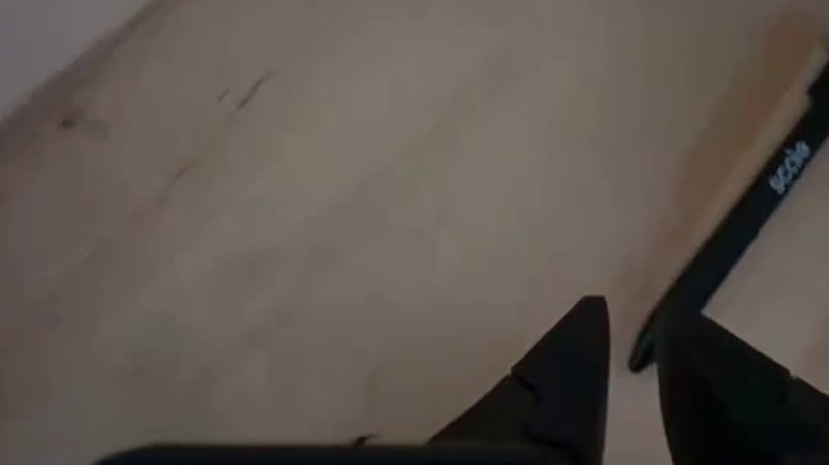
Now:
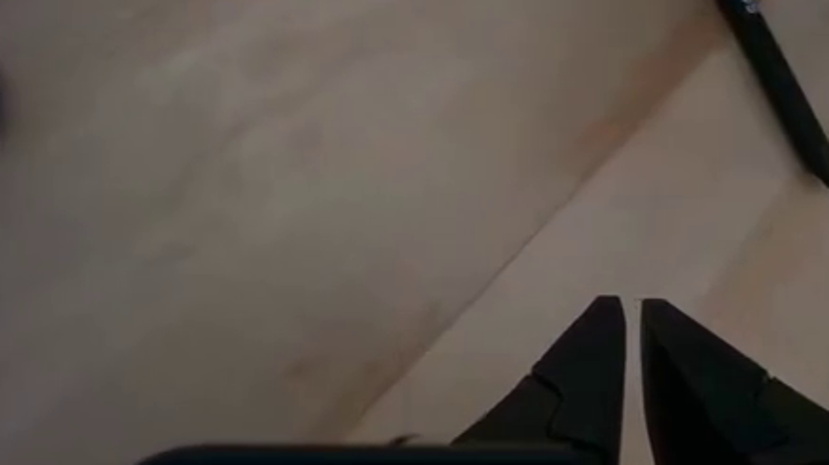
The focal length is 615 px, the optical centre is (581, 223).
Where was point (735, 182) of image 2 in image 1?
[770, 320]
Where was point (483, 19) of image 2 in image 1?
[466, 181]
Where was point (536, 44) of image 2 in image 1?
[530, 199]
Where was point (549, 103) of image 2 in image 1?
[551, 269]
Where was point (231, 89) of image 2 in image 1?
[193, 329]
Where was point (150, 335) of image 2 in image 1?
out of view
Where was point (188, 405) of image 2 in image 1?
out of view
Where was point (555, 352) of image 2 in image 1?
on the gripper
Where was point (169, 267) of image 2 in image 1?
out of view
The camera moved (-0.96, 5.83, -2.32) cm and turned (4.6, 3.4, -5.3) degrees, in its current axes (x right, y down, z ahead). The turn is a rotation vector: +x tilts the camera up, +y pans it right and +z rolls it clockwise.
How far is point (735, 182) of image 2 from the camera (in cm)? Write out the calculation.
In image 1: (770, 320)
Lens distortion: small
Without the rotation = (770, 320) rotated by (-4.6, -3.4, 5.3) degrees = (722, 385)
Parallax in y = 385 - 182 = 203 px
Pixels from centre = 385 - 223 = 162 px
Depth = (focal length × move down - pixels from centre × move ahead) / parallax = (615 × 5.83 - 162 × (-2.32)) / 203 = (3585.45 - (-375.84)) / 203 = 3961.29 / 203 = 19.5 cm
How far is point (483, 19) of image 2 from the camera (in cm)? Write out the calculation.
In image 1: (466, 181)
Lens distortion: small
Without the rotation = (466, 181) rotated by (-4.6, -3.4, 5.3) degrees = (430, 218)
Parallax in y = 218 - 19 = 199 px
Pixels from centre = 218 - 223 = -5 px
Depth = (focal length × move down - pixels from centre × move ahead) / parallax = (615 × 5.83 - (-5) × (-2.32)) / 199 = (3585.45 - 11.6) / 199 = 3573.85 / 199 = 18.0 cm
